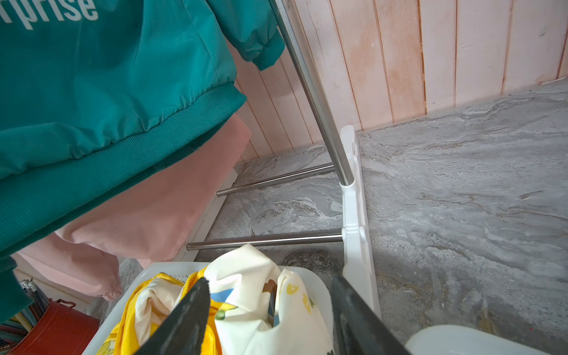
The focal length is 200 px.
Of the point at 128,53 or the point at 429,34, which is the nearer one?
the point at 128,53

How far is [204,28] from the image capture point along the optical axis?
267 mm

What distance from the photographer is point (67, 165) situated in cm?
19.3

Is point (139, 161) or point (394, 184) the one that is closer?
point (139, 161)

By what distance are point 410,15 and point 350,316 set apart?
0.486 m

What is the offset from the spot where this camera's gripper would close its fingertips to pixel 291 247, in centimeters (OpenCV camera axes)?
(3.4, 7.2, 26.7)

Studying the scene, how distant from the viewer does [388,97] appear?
0.454 meters

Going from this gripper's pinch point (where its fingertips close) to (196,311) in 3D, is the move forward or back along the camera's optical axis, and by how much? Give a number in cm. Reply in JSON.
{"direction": "back", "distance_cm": 1.7}

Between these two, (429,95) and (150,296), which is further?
(429,95)

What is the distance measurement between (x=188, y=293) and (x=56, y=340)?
58.9cm

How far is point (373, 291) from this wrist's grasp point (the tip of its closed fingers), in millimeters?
193

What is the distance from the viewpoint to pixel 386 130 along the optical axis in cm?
45.2

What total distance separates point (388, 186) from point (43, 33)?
48.3cm

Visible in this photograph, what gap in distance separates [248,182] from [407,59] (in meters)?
0.464

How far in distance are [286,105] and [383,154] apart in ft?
0.922

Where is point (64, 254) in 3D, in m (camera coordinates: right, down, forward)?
(-0.339, 0.121, 0.322)

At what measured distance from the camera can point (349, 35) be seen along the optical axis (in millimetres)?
411

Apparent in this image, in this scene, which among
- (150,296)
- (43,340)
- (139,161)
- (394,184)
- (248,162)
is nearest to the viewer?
(150,296)

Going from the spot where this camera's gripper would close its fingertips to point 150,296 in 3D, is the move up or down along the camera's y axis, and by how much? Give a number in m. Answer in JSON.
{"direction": "down", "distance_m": 0.071}

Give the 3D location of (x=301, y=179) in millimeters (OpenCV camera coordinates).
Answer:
(71, 10, 482)

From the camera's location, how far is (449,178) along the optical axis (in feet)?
1.004

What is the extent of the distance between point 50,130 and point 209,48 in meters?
0.192

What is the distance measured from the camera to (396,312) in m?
0.229

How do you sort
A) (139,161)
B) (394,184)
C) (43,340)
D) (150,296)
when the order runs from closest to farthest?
(150,296)
(139,161)
(394,184)
(43,340)

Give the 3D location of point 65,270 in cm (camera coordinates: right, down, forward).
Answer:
(-34.4, 14.9, 32.9)

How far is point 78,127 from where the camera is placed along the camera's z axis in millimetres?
205

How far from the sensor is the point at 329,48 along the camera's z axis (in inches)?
17.24
